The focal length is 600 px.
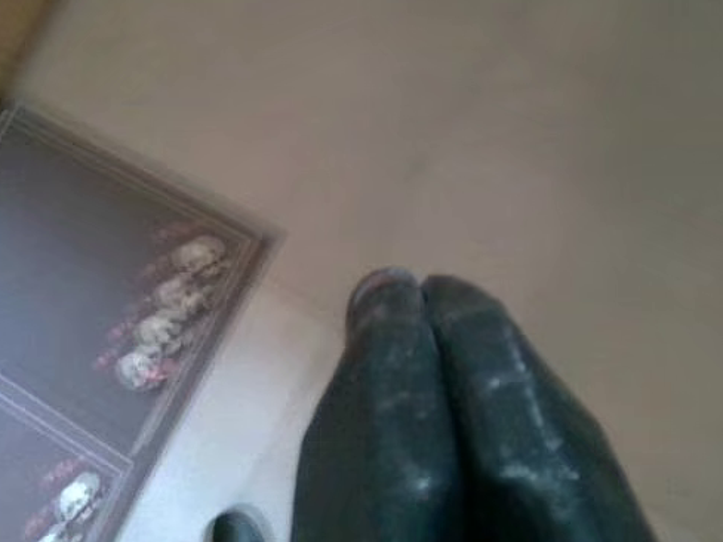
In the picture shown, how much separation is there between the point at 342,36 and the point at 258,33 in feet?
0.366

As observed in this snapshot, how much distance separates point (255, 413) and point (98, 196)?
0.346m

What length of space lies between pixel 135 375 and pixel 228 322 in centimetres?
13.0

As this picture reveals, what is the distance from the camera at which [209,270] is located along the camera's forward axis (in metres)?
0.711

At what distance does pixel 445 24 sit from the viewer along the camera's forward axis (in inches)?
30.63

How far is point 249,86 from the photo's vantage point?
766 millimetres

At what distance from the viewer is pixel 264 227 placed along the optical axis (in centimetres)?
71.0

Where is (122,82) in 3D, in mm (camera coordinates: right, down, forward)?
(-320, -252, 792)

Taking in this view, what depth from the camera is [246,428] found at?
2.220ft

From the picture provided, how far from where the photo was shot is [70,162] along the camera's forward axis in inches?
30.73

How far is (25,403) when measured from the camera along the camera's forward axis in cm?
73.1

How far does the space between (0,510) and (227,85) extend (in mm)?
588

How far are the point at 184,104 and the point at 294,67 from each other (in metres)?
0.150

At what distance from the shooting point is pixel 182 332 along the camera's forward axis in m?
0.705

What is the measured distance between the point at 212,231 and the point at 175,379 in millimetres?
179

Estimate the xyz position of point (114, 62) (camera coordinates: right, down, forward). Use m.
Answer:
(-0.333, -0.281, 0.798)

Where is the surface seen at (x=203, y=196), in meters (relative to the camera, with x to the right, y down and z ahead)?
(-0.193, -0.092, 0.732)

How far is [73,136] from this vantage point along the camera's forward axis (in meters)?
0.788
